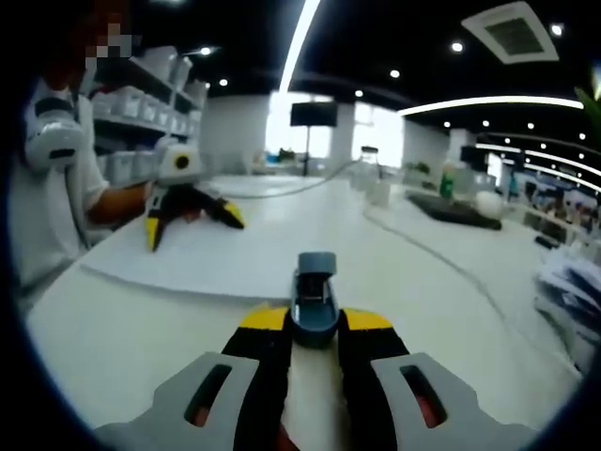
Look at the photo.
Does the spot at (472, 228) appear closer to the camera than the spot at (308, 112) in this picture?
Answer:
yes
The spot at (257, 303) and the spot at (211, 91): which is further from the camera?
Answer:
The spot at (211, 91), by depth.
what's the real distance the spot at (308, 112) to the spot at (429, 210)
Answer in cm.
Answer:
213 centimeters
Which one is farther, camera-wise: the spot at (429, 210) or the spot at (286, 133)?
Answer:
The spot at (286, 133) is the more distant one.
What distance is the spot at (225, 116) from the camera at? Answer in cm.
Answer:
Maybe 384 centimeters.
